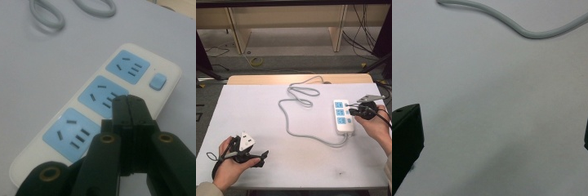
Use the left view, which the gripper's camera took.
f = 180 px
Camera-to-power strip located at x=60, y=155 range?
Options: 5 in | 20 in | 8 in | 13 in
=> 5 in
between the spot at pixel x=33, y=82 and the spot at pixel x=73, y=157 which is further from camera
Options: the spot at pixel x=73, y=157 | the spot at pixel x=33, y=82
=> the spot at pixel x=33, y=82
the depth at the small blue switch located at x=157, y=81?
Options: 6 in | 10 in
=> 6 in
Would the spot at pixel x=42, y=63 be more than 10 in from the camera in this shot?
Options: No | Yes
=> No
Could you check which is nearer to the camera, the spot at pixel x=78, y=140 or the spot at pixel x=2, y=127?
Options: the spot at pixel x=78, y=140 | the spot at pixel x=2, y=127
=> the spot at pixel x=78, y=140
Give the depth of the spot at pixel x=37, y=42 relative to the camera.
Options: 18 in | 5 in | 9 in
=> 9 in
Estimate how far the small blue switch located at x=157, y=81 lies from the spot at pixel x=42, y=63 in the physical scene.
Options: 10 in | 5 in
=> 5 in
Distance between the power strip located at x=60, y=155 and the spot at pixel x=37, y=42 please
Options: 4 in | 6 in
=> 6 in
